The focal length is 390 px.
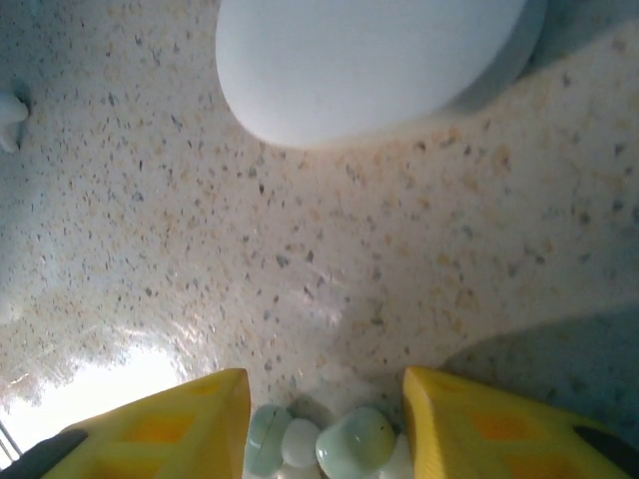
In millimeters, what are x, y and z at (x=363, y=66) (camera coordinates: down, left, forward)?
(-28, -7, 61)

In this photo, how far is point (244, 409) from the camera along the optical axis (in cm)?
8.7

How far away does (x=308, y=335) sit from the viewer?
109 mm

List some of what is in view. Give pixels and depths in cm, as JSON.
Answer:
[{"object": "speckled tabletop", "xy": [300, 249], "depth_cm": 10.6}]

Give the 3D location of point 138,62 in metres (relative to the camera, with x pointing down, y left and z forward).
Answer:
(-0.063, 0.063, 0.135)

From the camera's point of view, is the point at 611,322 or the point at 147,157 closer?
the point at 611,322

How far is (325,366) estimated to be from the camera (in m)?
0.107

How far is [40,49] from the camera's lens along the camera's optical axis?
0.172 metres

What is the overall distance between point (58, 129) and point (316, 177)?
0.469ft

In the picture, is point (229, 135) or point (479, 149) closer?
point (479, 149)

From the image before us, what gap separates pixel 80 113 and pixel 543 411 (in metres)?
0.187

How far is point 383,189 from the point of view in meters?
0.090

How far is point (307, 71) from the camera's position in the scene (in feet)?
0.219

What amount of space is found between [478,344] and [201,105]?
0.335 feet

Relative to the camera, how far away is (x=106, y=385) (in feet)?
0.605

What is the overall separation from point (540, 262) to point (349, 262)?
42 millimetres

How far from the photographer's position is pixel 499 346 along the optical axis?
0.264 ft

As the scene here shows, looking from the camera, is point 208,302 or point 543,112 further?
point 208,302
